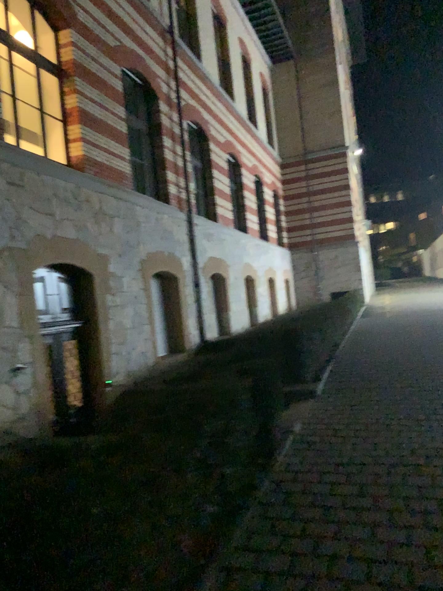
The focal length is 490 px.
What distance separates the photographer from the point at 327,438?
466cm

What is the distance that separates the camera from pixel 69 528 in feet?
5.95

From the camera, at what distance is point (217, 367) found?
447cm

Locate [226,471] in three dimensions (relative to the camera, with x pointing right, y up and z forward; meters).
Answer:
(0.04, -1.17, 3.17)

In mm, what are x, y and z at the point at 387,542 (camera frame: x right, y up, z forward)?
(937, -1419, 2756)

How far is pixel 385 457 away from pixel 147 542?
2399mm

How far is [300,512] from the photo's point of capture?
3188 millimetres

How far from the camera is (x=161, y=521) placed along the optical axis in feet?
8.31

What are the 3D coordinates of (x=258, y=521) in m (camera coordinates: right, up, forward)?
(0.24, -1.47, 3.11)

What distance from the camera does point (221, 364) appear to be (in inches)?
182

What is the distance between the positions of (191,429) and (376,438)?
228 centimetres

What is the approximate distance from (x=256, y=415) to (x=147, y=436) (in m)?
2.16

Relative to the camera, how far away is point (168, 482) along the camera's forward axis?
103 inches

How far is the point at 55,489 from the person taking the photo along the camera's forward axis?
1.93 meters

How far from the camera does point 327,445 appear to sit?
14.6ft
